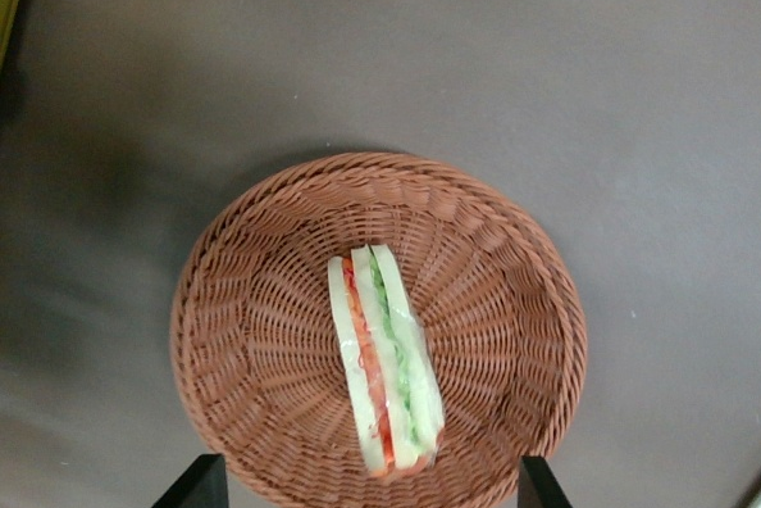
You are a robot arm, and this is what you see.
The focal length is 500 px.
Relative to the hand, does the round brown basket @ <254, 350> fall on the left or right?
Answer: left
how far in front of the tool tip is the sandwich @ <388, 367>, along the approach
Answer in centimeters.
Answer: around 15.0 cm
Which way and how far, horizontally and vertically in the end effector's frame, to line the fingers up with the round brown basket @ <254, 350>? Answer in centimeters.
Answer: 11.4 cm to the left and 2.5 cm down
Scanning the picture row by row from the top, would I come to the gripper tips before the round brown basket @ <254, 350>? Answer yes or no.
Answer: no
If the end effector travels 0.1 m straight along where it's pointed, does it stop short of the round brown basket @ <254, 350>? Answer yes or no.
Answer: yes
